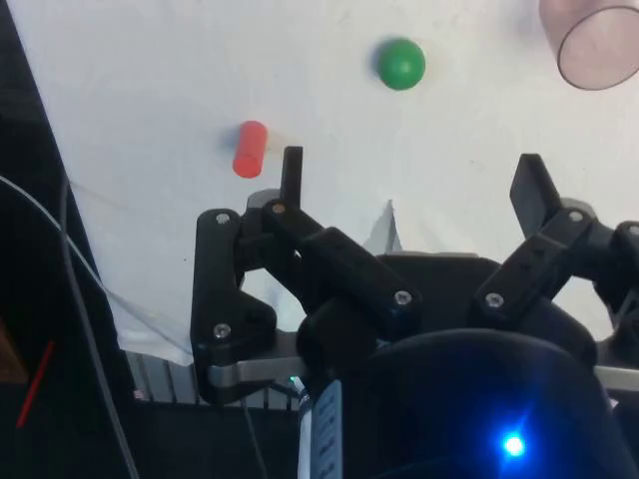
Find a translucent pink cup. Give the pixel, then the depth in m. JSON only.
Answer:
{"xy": [594, 40], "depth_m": 0.453}

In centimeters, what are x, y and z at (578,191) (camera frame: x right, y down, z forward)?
(28.4, -6.5, 67.7)

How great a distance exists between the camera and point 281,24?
553 mm

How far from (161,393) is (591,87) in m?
0.839

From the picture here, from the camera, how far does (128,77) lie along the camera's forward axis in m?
0.601

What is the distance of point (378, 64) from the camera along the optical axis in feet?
1.828

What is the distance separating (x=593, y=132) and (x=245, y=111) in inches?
13.94

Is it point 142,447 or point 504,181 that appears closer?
point 504,181

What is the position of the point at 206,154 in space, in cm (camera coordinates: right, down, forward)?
(-12.6, -10.5, 66.6)

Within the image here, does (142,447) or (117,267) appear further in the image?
(142,447)

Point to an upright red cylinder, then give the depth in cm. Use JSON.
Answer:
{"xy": [251, 148], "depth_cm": 59.9}

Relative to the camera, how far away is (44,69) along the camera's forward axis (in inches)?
23.62

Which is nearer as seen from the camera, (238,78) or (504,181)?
(238,78)

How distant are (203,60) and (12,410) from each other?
2.828ft

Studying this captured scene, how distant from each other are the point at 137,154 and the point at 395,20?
1.027 ft

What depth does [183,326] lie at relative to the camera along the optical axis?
35.63 inches

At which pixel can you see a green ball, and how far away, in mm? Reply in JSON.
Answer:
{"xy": [402, 62], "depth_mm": 537}

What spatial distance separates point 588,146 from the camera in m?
0.633

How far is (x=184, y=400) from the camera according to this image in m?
1.067

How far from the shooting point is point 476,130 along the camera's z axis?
0.625m
